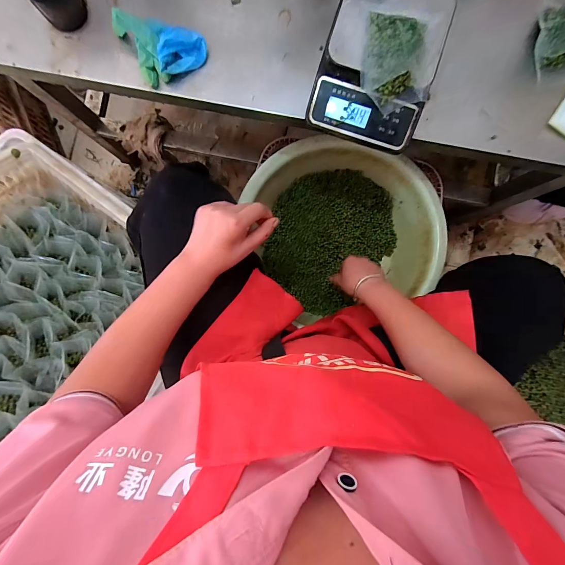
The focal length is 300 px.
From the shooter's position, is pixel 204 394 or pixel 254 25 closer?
pixel 204 394

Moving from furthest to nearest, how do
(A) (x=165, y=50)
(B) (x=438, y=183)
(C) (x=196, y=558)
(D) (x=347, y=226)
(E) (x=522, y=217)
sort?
(E) (x=522, y=217), (D) (x=347, y=226), (B) (x=438, y=183), (A) (x=165, y=50), (C) (x=196, y=558)

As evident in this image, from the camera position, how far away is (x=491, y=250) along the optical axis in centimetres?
90.5

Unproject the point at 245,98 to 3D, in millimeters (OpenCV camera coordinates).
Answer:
(-54, -274, 451)

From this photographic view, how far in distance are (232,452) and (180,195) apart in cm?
33.5

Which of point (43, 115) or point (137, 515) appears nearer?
point (137, 515)

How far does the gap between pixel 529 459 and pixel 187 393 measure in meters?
0.250

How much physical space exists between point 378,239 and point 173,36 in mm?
501

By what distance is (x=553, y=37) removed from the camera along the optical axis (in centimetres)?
42.8

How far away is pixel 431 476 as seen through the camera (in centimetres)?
17.0

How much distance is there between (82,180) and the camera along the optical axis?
1.881 feet

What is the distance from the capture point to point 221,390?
0.774 ft

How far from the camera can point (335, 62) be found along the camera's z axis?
1.338 ft

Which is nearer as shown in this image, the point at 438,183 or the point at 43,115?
the point at 438,183

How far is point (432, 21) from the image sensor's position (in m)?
0.389

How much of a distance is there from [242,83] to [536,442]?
53.1 centimetres

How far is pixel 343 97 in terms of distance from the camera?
0.418m

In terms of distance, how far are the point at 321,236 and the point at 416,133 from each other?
26.6 cm

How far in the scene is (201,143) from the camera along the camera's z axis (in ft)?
2.239

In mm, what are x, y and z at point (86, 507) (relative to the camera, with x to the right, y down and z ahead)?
(-104, 120, 165)

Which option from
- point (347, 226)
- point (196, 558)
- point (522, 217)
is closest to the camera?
point (196, 558)

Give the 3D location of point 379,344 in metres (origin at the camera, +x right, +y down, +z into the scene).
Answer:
(0.154, 0.098, 0.478)

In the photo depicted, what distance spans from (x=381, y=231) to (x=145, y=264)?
479 millimetres
